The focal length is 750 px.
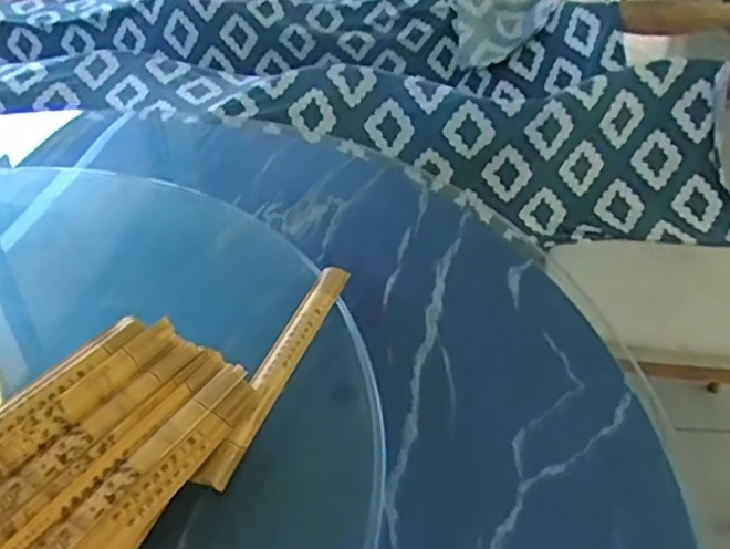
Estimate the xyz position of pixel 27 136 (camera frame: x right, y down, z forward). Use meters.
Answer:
(-0.602, -0.245, 1.328)

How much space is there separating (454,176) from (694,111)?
44.8cm

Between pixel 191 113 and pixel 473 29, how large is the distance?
0.736 meters

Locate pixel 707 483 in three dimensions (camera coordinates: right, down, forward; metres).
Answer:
(0.707, 0.431, 1.540)

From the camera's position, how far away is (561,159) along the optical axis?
1322 mm

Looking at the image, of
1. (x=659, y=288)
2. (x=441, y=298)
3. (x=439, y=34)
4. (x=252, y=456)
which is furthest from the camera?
(x=439, y=34)

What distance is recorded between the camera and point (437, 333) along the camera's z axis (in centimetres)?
70.3

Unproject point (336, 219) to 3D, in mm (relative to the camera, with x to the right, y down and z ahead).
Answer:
(-33, -64, 865)

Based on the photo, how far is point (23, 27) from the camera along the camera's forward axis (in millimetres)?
1786

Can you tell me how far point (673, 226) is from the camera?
1341mm

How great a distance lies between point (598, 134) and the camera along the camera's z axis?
132.3 centimetres

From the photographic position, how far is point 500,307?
2.359 feet

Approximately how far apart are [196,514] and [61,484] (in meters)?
0.098

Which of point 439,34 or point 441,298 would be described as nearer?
point 441,298

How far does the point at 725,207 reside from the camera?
4.321ft

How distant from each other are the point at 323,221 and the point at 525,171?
579 mm

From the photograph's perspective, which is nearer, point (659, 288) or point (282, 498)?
point (282, 498)

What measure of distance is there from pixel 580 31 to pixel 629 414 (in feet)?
4.114

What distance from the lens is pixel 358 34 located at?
68.58 inches

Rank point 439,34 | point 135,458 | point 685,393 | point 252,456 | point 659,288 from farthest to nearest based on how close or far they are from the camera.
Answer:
point 439,34
point 685,393
point 659,288
point 252,456
point 135,458

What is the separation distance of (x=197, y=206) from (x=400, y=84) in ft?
1.881

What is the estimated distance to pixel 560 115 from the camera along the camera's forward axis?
127.3 cm

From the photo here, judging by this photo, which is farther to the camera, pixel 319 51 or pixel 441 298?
pixel 319 51
